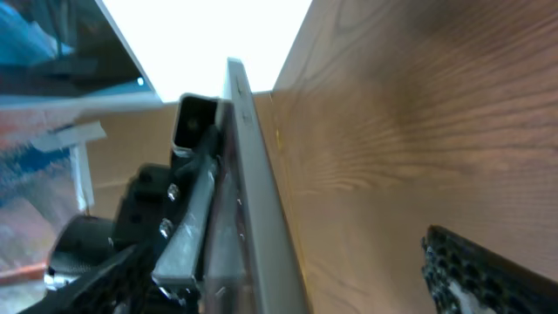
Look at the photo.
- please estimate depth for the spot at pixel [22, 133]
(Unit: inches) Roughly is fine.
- 28 inches.
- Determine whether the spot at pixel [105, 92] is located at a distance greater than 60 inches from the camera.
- No.
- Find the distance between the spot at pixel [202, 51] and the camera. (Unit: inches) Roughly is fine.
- 25 inches.
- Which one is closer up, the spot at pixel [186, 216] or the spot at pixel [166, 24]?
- The spot at pixel [186, 216].
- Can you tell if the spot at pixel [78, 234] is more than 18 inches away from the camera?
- No.
